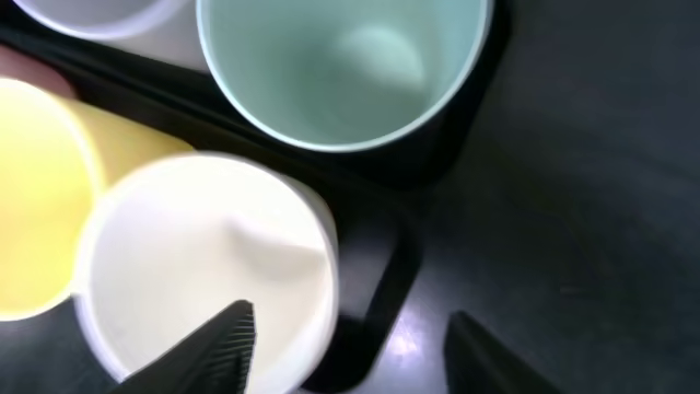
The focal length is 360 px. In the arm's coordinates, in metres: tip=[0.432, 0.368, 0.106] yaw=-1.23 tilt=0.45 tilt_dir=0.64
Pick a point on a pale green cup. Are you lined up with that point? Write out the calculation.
Pale green cup: pixel (345, 66)
Spot straight below the gripper: (372, 255)
Offset right in the image ≈ -0.014 m
Offset up in the image ≈ 0.088 m
Image right, in the arm's axes = (cos(yaw), sin(yaw)) = (cos(-1.23), sin(-1.23)) = (0.334, -0.942)
Image up, in the arm's axes = (-sin(yaw), cos(yaw)) = (0.942, 0.334)
Move = offset right · image right + offset up · image up = -0.014 · (0.334, -0.942) + 0.088 · (0.942, 0.334) = (0.078, 0.043) m
Target = tip + move = (0.432, 0.368) + (0.078, 0.043) = (0.510, 0.411) m
Length of the move = √(0.078² + 0.043²) = 0.089 m
Lined up (within 0.02 m)? 0.089 ≥ 0.02, so no
